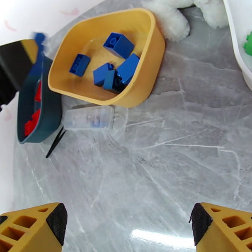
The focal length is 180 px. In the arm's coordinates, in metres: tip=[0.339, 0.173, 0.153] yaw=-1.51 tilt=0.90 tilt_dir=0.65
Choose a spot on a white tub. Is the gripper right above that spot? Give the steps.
White tub: at (248, 62)
Going straight down, the gripper lands at: (193, 185)
Gap right in the image: about 0.100 m
Gap up in the image: about 0.150 m
Image right, in the arm's axes = (cos(yaw), sin(yaw)) = (cos(-1.51), sin(-1.51)) = (0.061, -0.998)
Image up, in the arm's axes = (-sin(yaw), cos(yaw)) = (0.998, 0.061)
Move = gap right * image right + gap up * image up = 0.100 * (0.061, -0.998) + 0.150 * (0.998, 0.061) = (0.156, -0.091) m
Target = tip + move = (0.339, 0.173) + (0.156, -0.091) = (0.495, 0.082) m
Length of the move = sqrt(0.156^2 + (-0.091)^2) = 0.181 m
Lined up (within 0.02 m)? 0.181 >= 0.02, so no
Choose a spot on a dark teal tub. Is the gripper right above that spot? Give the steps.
Dark teal tub: at (46, 111)
Going straight down, the gripper lands at: (193, 185)
Gap right in the image: about -0.279 m
Gap up in the image: about 0.140 m
Image right, in the arm's axes = (cos(yaw), sin(yaw)) = (cos(-1.51), sin(-1.51)) = (0.061, -0.998)
Image up, in the arm's axes = (-sin(yaw), cos(yaw)) = (0.998, 0.061)
Move = gap right * image right + gap up * image up = -0.279 * (0.061, -0.998) + 0.140 * (0.998, 0.061) = (0.123, 0.287) m
Target = tip + move = (0.339, 0.173) + (0.123, 0.287) = (0.462, 0.460) m
Length of the move = sqrt(0.123^2 + 0.287^2) = 0.312 m
Lined up (within 0.02 m)? 0.312 >= 0.02, so no
